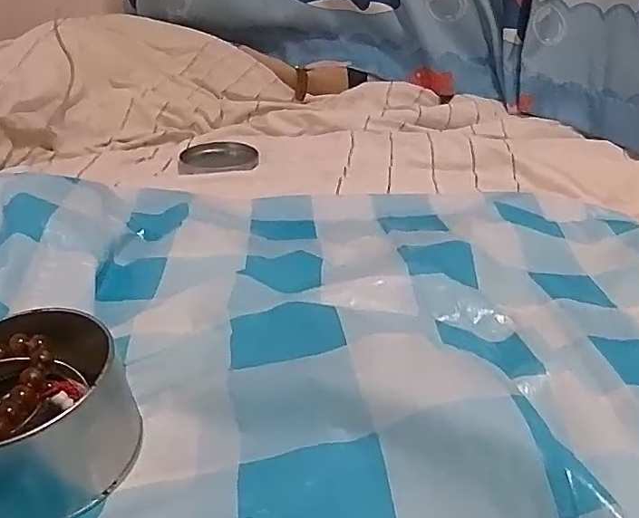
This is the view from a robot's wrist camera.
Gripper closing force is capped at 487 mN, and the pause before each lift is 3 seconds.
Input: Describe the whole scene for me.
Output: A shiny blue-and-white checked sheet covers the near part of a soft surface that looks like a bed, with a round metal tin holding brown beads at the left edge. Further back, a shallow round metal piece rests on cream fabric with dark lines. Behind that are rumpled bedding, what looks like part of a person's arm, and blue patterned fabric.
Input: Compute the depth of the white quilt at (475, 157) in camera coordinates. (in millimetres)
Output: 722
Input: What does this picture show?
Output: It shows a metal tin with brown beads inside on a blue-and-white checked sheet, with a shallow round metal piece and rumpled cream fabric behind it.
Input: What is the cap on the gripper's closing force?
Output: The closing force is capped at 487 mN.
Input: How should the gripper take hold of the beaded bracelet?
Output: Pinch a few beads gently and lift slowly so the string isn't strained or caught.
